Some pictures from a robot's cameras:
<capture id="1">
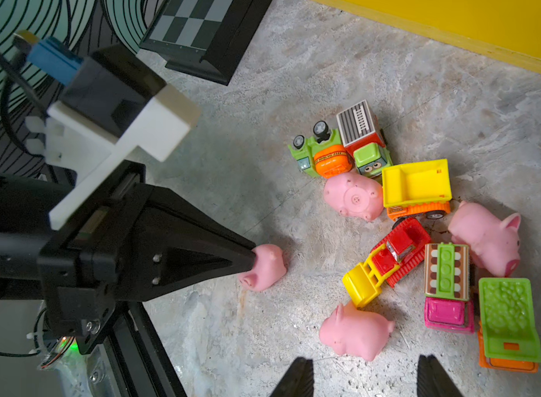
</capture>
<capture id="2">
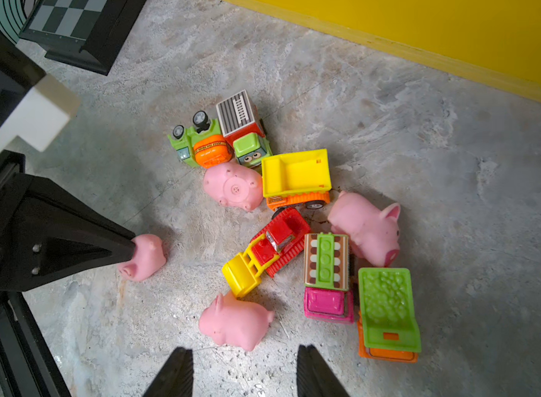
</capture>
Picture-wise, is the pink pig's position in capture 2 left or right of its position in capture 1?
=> Left.
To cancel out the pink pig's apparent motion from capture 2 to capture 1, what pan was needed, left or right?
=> Right.
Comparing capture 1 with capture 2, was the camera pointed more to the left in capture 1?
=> Yes.
